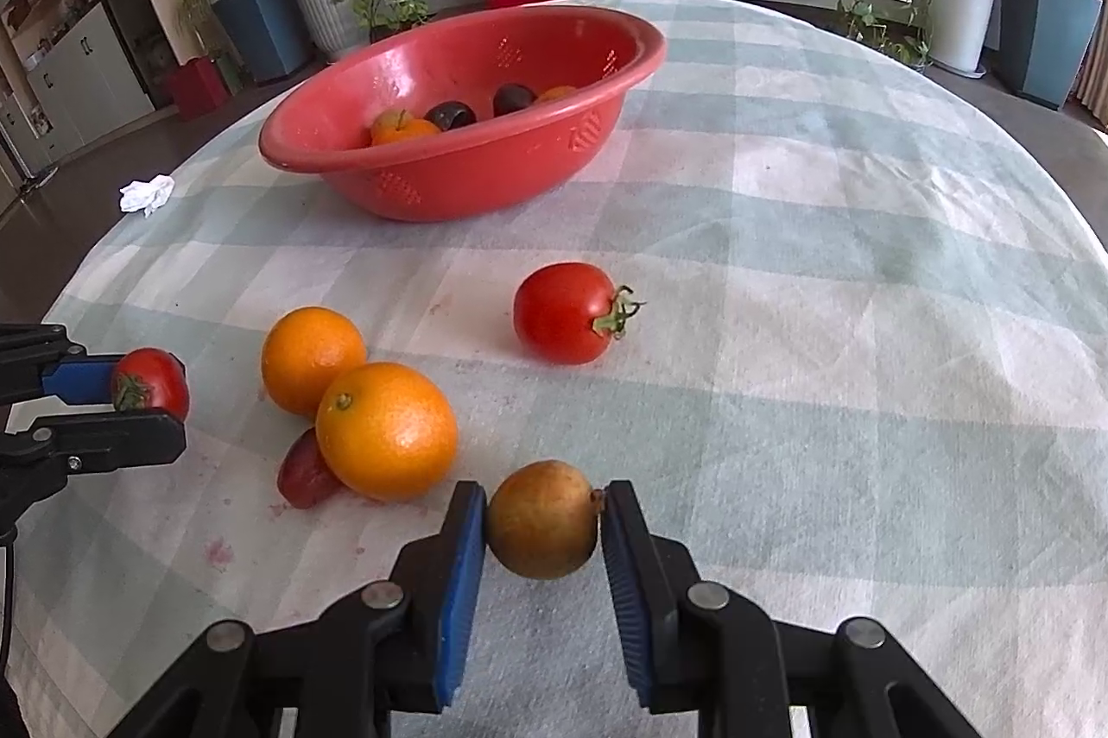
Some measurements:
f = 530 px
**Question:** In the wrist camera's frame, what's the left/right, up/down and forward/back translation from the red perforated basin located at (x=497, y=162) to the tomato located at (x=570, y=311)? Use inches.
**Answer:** right 1.0 inches, down 2.3 inches, back 1.2 inches

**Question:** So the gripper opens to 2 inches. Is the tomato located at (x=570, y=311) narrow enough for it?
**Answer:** yep

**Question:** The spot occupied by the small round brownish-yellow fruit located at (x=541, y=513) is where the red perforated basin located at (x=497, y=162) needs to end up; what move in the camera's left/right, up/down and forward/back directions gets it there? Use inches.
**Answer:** right 0.6 inches, down 4.1 inches, back 2.9 inches

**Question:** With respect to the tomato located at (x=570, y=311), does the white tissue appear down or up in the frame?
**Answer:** up

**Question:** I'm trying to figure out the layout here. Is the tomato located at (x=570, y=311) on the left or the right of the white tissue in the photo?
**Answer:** right

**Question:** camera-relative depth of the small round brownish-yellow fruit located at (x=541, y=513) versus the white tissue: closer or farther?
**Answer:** closer

